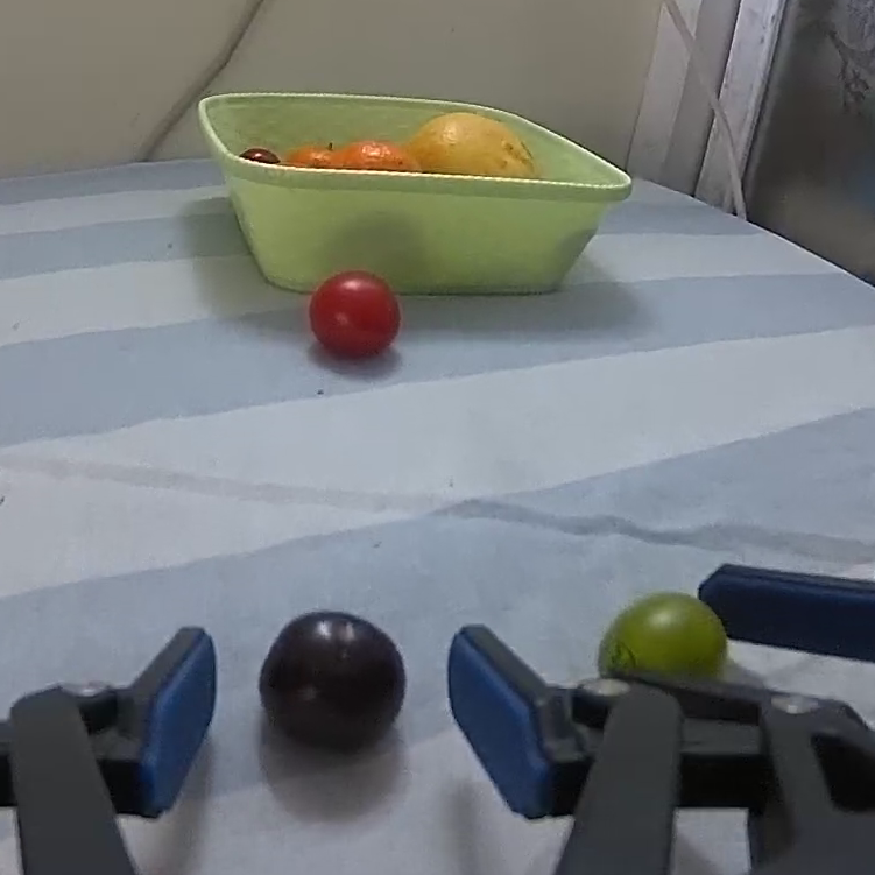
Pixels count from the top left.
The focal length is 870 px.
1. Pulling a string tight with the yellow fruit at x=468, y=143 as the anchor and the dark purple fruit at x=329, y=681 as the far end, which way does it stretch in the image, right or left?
left
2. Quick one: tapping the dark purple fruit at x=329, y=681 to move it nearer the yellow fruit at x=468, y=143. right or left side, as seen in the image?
left
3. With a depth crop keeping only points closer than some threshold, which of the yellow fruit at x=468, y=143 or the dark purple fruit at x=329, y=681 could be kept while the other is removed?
the dark purple fruit
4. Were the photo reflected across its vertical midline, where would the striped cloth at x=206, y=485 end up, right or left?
right
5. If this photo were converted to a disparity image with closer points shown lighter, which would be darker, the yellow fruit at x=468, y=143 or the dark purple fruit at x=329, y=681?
the yellow fruit
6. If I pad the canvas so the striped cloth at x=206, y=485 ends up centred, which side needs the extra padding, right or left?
left
